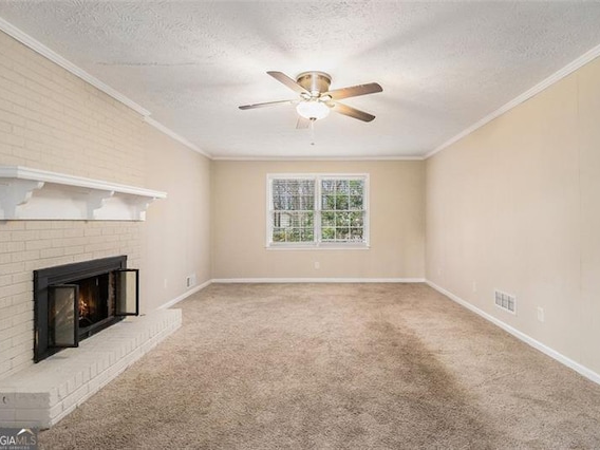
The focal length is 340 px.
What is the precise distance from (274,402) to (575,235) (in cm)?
272

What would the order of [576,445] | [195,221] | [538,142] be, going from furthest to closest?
[195,221] > [538,142] > [576,445]

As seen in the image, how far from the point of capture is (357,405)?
7.50 ft

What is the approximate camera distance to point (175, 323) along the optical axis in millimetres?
3885

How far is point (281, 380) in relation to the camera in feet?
8.73

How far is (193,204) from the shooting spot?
19.5 ft

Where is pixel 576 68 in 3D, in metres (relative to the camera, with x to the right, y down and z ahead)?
(2.22, -1.26, 2.68)

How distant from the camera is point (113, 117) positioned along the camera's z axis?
3467mm

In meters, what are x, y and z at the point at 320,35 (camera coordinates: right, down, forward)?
(0.14, -1.28, 2.30)

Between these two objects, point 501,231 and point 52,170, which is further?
point 501,231

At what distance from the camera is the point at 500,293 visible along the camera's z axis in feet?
12.8

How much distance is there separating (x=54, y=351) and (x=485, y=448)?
9.88 feet

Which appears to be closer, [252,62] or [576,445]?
[576,445]

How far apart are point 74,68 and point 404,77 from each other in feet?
9.13

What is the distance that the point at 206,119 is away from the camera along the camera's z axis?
431 centimetres

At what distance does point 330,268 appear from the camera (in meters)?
6.84

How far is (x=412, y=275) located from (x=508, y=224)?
10.5 ft

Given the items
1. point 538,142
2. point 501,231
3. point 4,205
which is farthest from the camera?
point 501,231

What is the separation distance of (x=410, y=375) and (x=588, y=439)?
111 cm

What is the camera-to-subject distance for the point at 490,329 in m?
3.83

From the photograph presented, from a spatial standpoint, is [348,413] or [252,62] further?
[252,62]

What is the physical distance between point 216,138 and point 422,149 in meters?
3.52

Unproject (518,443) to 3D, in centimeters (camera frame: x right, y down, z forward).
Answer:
(122, 122, 187)
